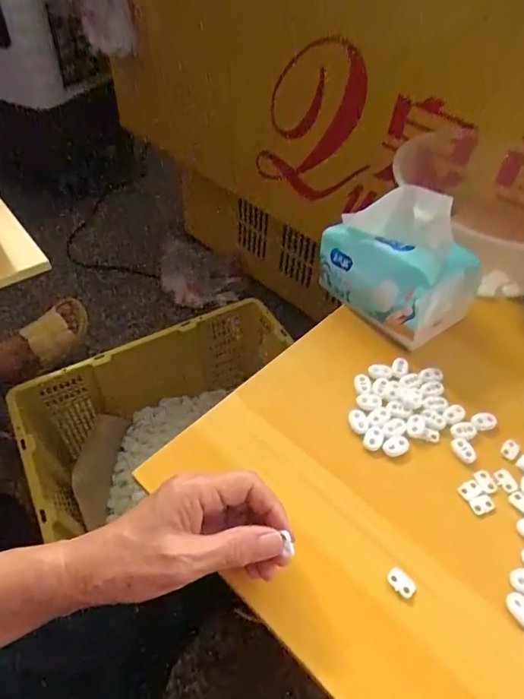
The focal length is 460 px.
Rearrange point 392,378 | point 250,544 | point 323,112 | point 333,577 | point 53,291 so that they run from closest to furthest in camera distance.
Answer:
1. point 250,544
2. point 333,577
3. point 392,378
4. point 323,112
5. point 53,291

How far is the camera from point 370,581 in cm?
32.5

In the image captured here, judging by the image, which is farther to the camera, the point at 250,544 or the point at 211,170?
the point at 211,170

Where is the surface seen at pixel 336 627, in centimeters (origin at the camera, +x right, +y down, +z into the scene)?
(4.9, 18.3, 30.6)

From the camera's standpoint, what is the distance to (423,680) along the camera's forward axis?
291 mm

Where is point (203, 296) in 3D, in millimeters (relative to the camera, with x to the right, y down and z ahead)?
(-151, -137, 1207)

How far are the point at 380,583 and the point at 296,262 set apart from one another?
0.873 meters

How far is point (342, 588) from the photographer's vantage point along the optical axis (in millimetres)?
320

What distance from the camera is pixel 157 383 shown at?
2.928 ft

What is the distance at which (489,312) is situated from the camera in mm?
496

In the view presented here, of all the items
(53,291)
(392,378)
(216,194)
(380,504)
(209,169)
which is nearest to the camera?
(380,504)

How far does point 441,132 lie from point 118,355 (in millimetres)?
595

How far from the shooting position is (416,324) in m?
0.437

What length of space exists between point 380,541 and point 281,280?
893 mm

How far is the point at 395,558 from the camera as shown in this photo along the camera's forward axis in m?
0.337

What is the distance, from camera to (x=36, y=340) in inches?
38.29

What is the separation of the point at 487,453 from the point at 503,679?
16.0 cm

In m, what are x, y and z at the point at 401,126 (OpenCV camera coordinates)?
(0.204, -0.326, 0.680)

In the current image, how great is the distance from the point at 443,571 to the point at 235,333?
0.642m

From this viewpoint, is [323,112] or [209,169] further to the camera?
[209,169]

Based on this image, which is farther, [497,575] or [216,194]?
[216,194]

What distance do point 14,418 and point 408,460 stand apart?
62.2cm

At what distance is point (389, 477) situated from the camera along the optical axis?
376mm
